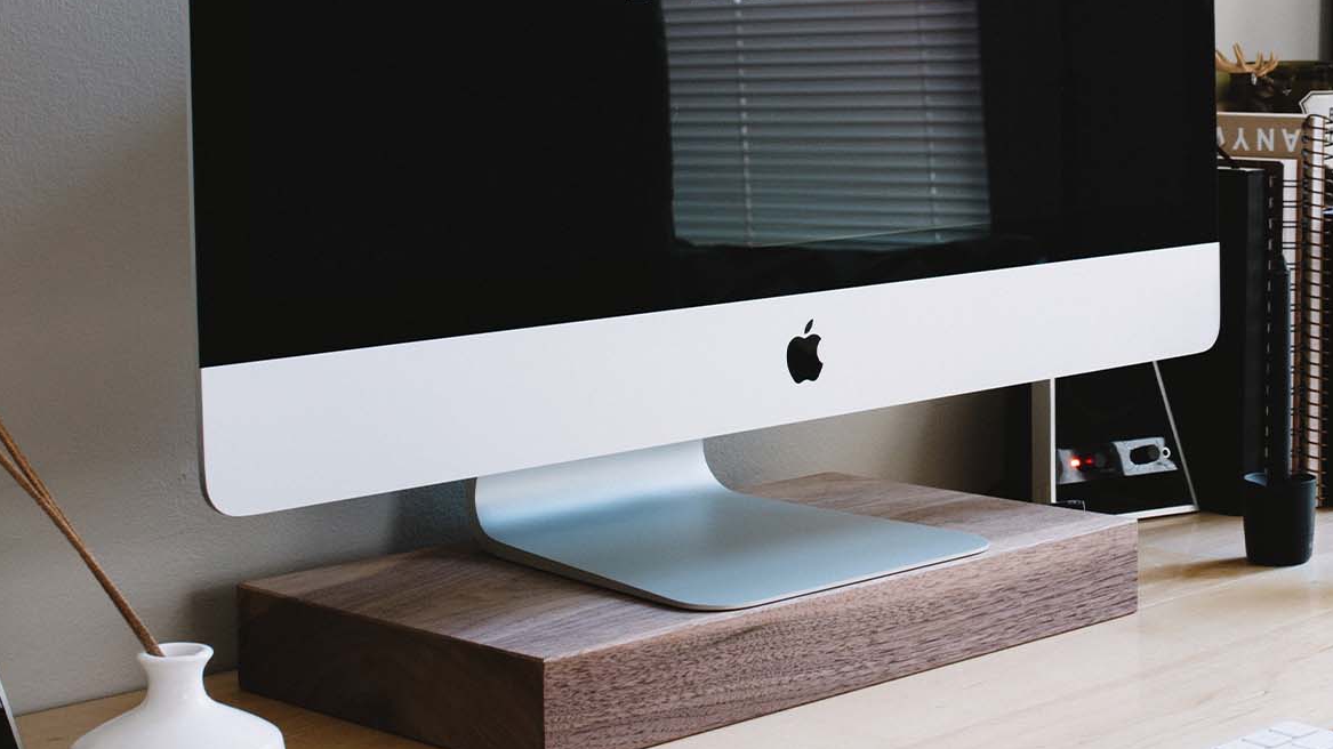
Along the viewing direction, how far away is the wooden box @ column 644, row 653? -> 131 cm
Along the viewing direction, how far away is the aluminum monitor stand @ column 691, row 533? -> 145 cm
Along the viewing direction, how far away is point column 354, row 346? -> 128 cm
Along the viewing direction, how far away is point column 700, row 638? -> 133 cm
Along the viewing direction, how far away is point column 234, row 250? -> 125 cm
Along the viewing direction, how far away is point column 1252, row 242? -> 173 cm
